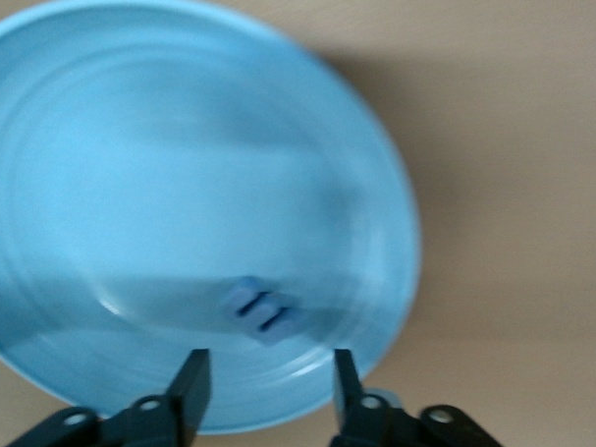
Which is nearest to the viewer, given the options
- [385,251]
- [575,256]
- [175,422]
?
[175,422]

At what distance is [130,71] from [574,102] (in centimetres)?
17.2

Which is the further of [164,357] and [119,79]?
[164,357]

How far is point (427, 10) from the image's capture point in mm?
137

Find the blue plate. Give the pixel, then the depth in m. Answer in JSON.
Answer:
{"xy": [126, 181], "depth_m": 0.156}

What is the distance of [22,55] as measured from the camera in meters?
0.125

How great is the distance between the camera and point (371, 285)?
0.560 ft

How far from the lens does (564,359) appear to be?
0.211 m

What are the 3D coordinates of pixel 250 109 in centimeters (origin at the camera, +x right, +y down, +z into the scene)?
(-1.8, -4.3, 14.3)

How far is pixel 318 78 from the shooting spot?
0.128 meters

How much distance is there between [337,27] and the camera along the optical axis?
0.139 m

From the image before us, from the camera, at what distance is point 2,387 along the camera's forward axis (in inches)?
8.60

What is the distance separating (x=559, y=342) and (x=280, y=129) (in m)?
0.189

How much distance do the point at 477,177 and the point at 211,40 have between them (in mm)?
121

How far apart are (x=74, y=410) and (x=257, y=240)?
90mm

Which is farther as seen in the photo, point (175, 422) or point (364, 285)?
point (364, 285)

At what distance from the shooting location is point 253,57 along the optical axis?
13.0cm

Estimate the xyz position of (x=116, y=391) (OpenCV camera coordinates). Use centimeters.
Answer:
(-9.4, 8.7, 19.5)
